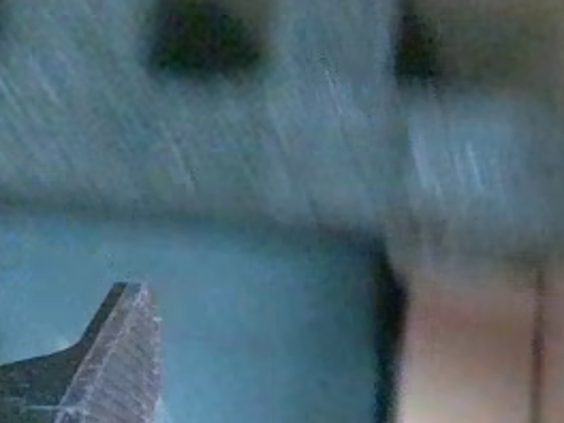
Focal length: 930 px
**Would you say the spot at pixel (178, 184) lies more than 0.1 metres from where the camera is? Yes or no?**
Yes

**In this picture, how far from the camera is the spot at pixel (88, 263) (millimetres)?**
Roughly 357 millimetres

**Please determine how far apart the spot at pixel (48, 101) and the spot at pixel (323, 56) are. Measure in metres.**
Roughly 0.088 metres

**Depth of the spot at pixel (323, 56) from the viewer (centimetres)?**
Roughly 31.3 centimetres

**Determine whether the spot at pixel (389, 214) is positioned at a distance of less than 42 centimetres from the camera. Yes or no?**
Yes

